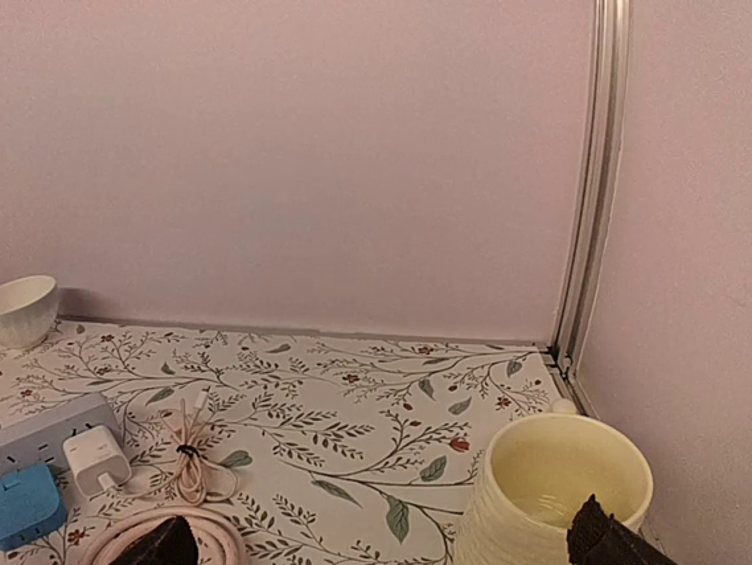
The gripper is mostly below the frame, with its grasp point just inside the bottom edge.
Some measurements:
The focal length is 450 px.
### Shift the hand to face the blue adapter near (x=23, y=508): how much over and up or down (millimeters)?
242 millimetres to the left / 125 millimetres down

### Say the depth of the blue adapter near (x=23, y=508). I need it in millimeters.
about 220 millimetres

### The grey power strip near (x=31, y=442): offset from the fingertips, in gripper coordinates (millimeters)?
256 millimetres to the left / 105 millimetres down / 129 millimetres forward

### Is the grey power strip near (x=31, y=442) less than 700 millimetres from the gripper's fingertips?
yes

